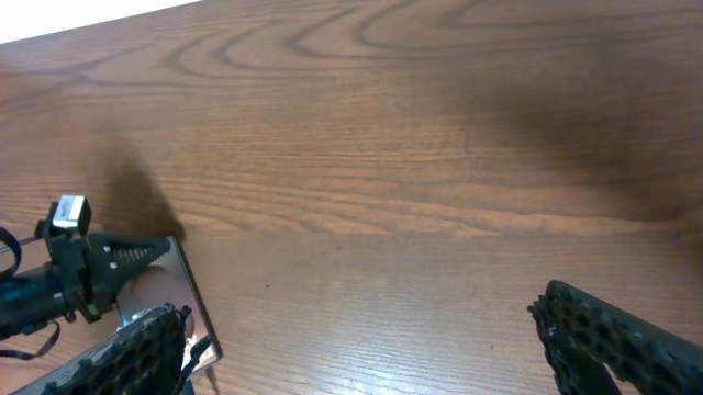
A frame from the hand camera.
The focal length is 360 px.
Query: Along the tool's pointing axis, how far past the tip is the slim rectangular phone?
(A) 940 mm
(B) 1759 mm
(C) 268 mm
(D) 502 mm
Result: C
Query: Should you shift left or right to be lined up with the slim rectangular phone?
(A) left
(B) right
Result: A
